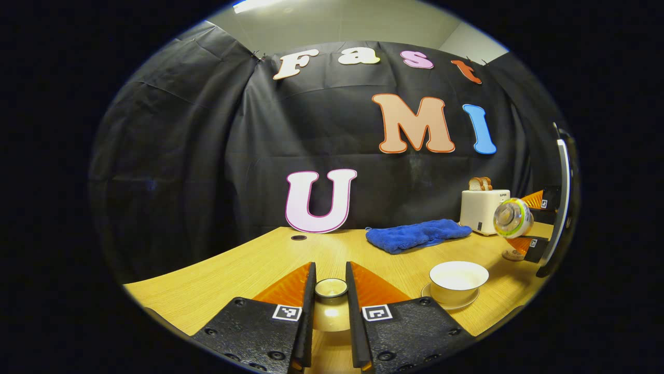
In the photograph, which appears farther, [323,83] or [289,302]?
[323,83]

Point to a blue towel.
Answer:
[417,234]

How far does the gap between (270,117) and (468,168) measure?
1.121 metres

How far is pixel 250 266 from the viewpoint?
11.82 inches

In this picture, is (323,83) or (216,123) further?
(323,83)

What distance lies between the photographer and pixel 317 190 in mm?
777

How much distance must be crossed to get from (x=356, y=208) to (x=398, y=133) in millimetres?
435

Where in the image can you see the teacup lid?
[332, 311]

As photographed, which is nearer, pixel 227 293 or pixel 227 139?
pixel 227 293

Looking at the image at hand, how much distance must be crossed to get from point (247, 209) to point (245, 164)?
253mm

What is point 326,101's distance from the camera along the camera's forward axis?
0.754m

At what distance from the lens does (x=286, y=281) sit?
9.2cm

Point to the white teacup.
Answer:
(458, 280)

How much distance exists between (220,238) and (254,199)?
284mm

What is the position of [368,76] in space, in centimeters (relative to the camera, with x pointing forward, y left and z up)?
(69.9, -18.9, 69.8)

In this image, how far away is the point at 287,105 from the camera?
0.809 meters

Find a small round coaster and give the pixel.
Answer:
[512, 255]

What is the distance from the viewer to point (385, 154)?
27.93 inches

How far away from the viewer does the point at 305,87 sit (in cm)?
77.6

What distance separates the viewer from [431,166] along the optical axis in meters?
0.673

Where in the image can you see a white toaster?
(483, 211)

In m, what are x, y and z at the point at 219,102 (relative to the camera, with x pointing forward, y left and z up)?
(0.623, 0.623, 0.536)

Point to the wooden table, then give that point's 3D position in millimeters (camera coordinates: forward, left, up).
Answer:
[218, 276], at (224, 225, -194)
